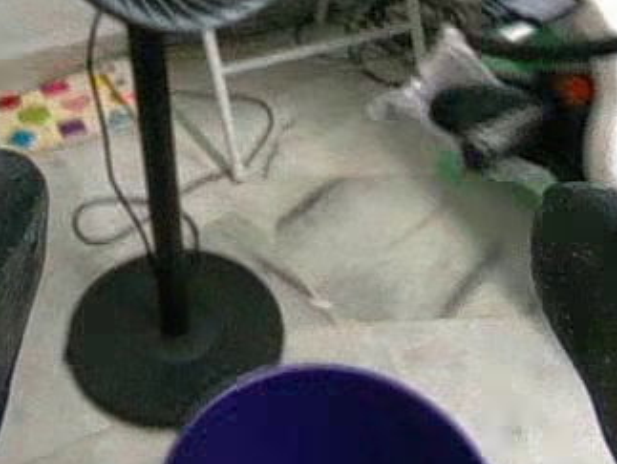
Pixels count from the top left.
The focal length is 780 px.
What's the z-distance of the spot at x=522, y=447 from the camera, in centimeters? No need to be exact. About 101 centimeters
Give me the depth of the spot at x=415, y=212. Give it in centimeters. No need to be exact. About 127 centimeters
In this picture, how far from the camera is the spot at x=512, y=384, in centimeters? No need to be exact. About 107 centimeters
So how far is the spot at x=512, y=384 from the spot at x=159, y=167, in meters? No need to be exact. About 0.56 meters
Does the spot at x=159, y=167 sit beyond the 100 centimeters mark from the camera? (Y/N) N
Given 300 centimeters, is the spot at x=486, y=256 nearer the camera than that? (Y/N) Y
